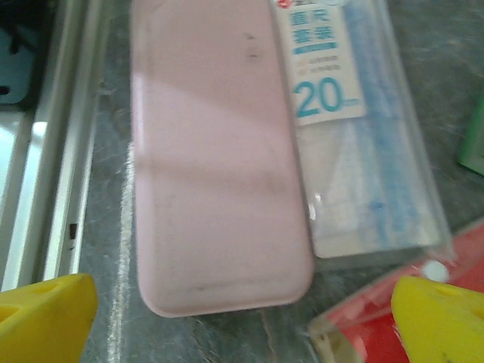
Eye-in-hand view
If this photo were placed immediately to the right of another photo, would the pale blue packet at pixel (356, 136) be closer to the join than to this photo's outer edge?
[1] yes
[2] no
=> 2
Where should a robot be, right or left of the pale blue packet at pixel (356, 136), to push it away from the side edge of the picture it's nearest?
[1] right
[2] left
=> 1
From the camera's point of view, which way should the gripper move to get away from the red packet at pixel (378, 336), right or left?
[1] right
[2] left
=> 2
